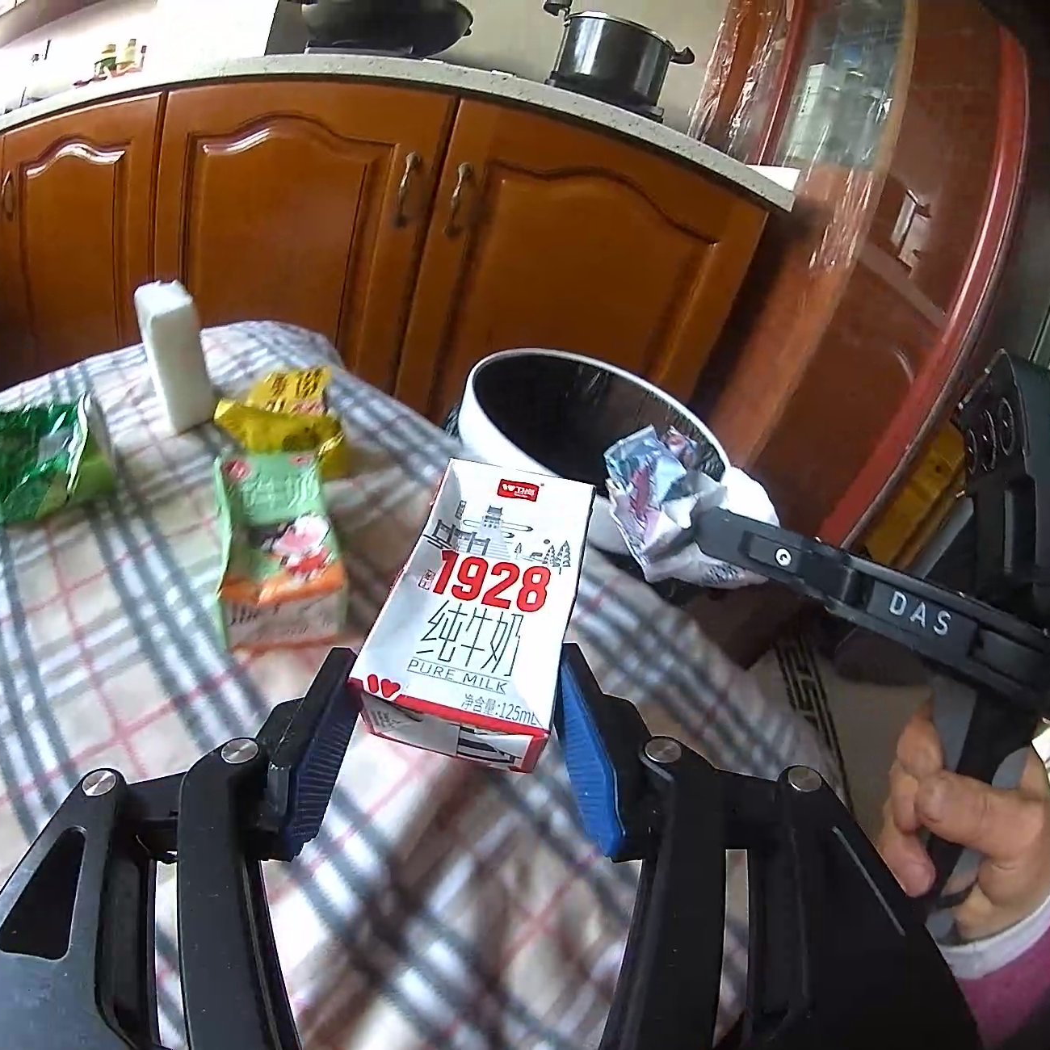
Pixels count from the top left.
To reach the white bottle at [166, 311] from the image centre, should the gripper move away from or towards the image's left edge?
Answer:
towards
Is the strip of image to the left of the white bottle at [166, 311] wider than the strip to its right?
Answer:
no
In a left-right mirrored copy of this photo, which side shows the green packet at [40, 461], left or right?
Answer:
right
